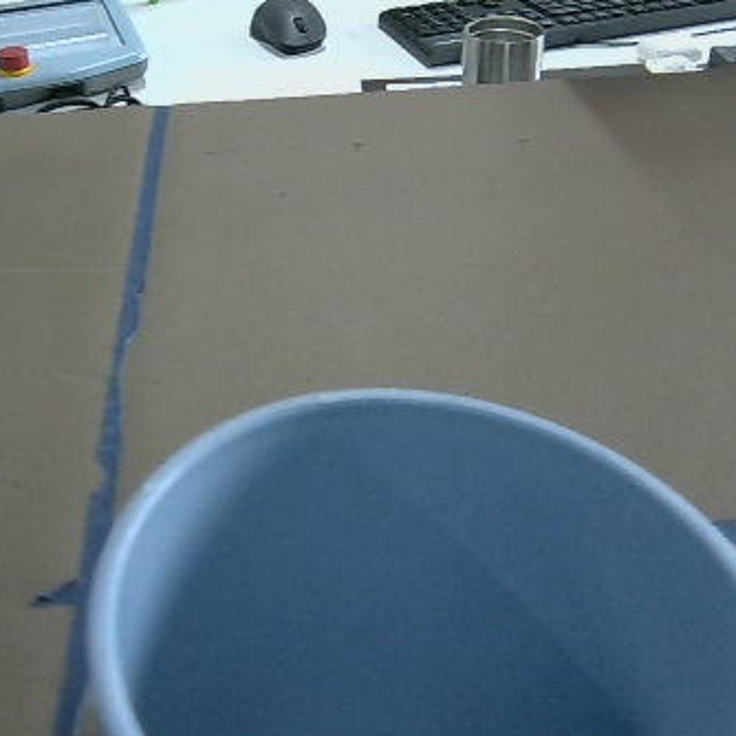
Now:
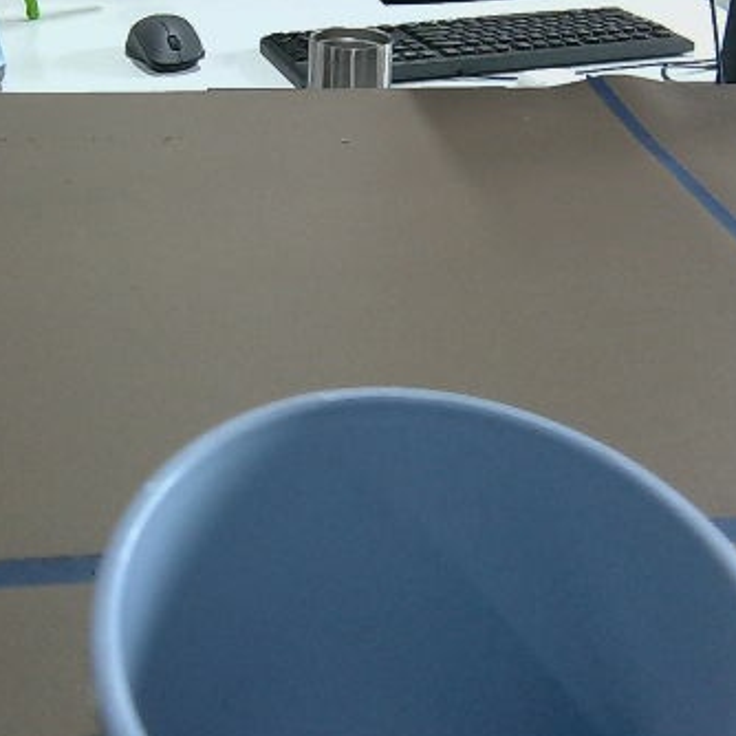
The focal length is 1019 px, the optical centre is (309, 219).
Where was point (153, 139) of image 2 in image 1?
[343, 146]
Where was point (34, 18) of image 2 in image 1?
[154, 2]
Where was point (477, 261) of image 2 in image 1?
[677, 259]
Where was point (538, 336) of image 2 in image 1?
out of view
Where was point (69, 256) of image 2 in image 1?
[309, 270]
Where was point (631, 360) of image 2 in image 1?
out of view
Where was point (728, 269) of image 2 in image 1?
out of view
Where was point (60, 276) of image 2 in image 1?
[308, 290]
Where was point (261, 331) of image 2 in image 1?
[502, 337]
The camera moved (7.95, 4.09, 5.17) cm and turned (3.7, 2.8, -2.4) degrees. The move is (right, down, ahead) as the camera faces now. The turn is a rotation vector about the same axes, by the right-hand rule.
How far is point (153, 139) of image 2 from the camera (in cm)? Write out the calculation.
In image 1: (343, 146)
Lens distortion: small
Without the rotation = (343, 146) rotated by (-3.7, -2.8, 2.4) degrees = (295, 212)
Disparity in x = 295 - 153 = 142 px
Pixels from centre = 295 - 309 = -14 px
Depth = (focal length * move right - pixels from centre * move ahead) / disparity = (1019 * 7.95 - (-14) * 5.17) / 142 = (8101.05 - (-72.38)) / 142 = 8173.43 / 142 = 57.6 cm
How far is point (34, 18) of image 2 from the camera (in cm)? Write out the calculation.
In image 1: (154, 2)
Lens distortion: small
Without the rotation = (154, 2) rotated by (-3.7, -2.8, 2.4) degrees = (113, 61)
Disparity in x = 113 - 34 = 79 px
Pixels from centre = 113 - 309 = -196 px
Depth = (focal length * move right - pixels from centre * move ahead) / disparity = (1019 * 7.95 - (-196) * 5.17) / 79 = (8101.05 - (-1013.32)) / 79 = 9114.37 / 79 = 115.4 cm
